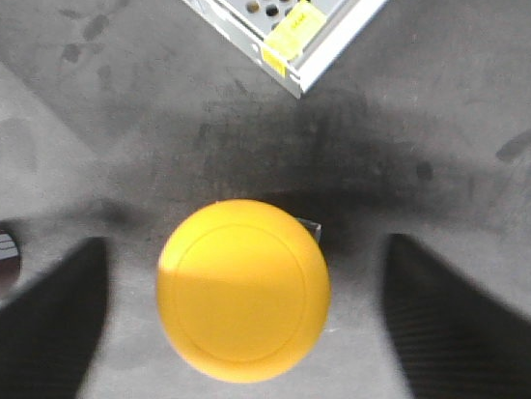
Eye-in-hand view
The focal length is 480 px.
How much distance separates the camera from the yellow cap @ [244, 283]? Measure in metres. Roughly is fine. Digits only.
0.11
